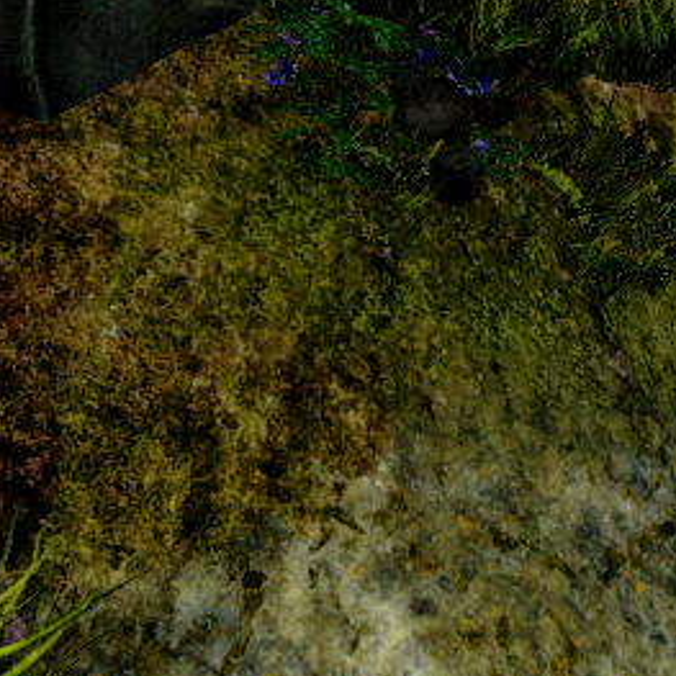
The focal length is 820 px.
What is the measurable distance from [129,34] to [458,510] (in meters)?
1.93

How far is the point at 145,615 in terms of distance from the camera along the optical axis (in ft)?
7.11

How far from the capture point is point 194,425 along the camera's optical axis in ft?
8.13

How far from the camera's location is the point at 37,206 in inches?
105

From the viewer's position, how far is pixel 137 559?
87.8 inches

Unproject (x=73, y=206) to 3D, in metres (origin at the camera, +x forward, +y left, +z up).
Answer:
(2.70, 0.76, 0.41)

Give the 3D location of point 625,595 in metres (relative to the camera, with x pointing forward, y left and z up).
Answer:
(2.72, -0.97, -0.86)

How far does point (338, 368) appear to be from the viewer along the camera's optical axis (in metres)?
2.74

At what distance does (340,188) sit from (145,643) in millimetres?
1654

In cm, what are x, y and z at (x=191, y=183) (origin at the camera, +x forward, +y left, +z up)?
(290, 46, 53)

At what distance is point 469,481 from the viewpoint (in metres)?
2.72

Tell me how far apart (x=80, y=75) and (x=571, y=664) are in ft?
7.94

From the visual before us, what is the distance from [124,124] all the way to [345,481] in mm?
1410

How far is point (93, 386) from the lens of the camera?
2429mm

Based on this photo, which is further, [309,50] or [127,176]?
[309,50]

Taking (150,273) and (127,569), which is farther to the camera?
(150,273)

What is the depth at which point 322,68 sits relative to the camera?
135 inches

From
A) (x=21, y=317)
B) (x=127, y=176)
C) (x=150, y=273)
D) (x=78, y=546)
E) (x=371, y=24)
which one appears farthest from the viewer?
(x=371, y=24)

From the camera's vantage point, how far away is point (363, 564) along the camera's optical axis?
2439 millimetres

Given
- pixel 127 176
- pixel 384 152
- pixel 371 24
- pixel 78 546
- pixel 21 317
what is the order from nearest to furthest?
pixel 78 546 < pixel 21 317 < pixel 127 176 < pixel 384 152 < pixel 371 24

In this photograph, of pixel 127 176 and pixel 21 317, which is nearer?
pixel 21 317

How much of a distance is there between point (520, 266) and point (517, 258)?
39mm

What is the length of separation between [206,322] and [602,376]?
153 cm
